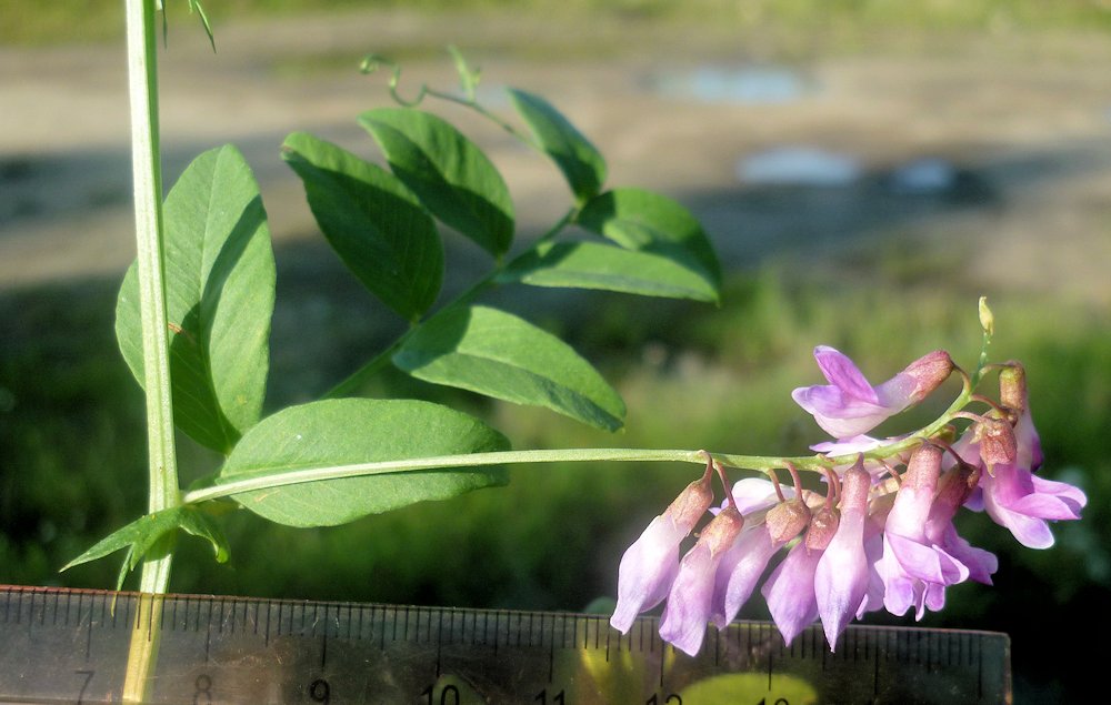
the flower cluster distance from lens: 13.8cm
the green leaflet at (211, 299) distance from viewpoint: 15.9cm
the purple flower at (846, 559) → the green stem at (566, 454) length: 2.4cm
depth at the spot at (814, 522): 14.1cm
